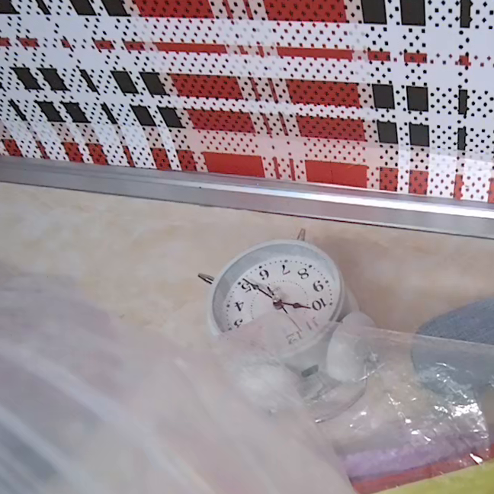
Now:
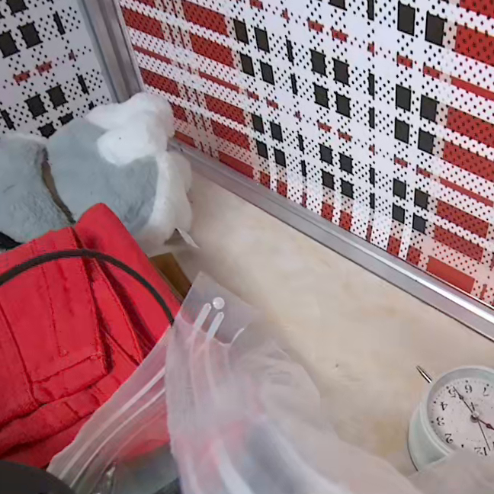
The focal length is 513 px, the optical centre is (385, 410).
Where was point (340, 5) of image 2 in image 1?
out of view
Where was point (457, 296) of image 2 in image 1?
[246, 185]
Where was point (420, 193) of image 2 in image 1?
[145, 74]
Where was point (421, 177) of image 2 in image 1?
[134, 51]
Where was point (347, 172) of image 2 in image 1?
[57, 88]
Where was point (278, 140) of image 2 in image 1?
out of view
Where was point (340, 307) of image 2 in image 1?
[115, 252]
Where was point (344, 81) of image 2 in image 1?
out of view
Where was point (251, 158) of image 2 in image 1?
out of view
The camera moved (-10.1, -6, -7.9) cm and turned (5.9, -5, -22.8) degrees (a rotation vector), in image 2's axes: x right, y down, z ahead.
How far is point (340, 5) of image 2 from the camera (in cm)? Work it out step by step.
Match in image 1: out of view, so can't triangulate
Estimated depth ≈ 49.3 cm
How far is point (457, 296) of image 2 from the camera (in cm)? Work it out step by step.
Match in image 1: (246, 185)
Lens distortion: small, but non-square pixels can throw off triangulation
Estimated depth ≈ 64.5 cm
